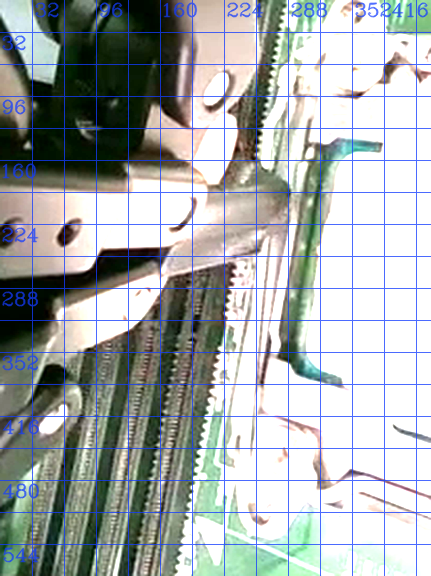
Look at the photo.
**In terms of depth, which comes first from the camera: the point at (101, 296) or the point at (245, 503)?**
the point at (101, 296)

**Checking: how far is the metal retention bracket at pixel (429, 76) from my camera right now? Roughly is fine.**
~0.14 m

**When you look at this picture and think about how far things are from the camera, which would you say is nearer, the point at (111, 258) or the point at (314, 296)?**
the point at (111, 258)

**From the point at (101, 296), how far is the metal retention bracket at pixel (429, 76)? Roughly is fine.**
~0.07 m

